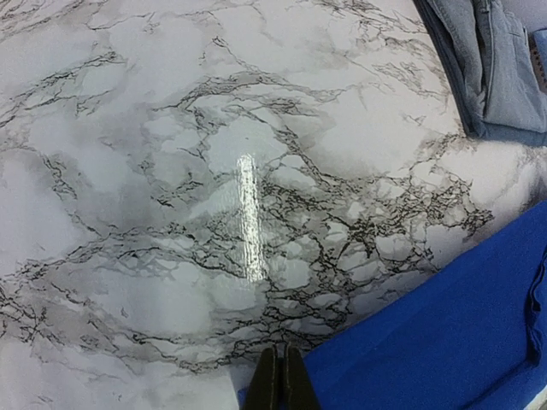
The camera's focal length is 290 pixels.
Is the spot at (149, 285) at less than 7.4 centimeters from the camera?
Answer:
No
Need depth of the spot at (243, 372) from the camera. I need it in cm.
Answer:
~18.1 centimeters
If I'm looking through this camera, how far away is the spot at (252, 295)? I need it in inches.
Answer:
~7.5 inches
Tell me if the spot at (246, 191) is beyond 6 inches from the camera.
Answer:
Yes
